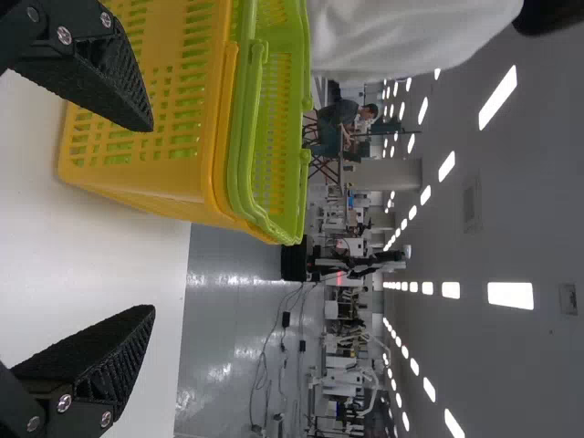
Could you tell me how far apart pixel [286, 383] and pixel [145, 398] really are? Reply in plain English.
Close to 4.89 m.
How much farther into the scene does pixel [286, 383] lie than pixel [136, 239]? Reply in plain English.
4.47 m farther.
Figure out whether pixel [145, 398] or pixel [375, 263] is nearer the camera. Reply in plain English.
Pretty sure it's pixel [145, 398].
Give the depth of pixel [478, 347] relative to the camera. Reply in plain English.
5.02 m.
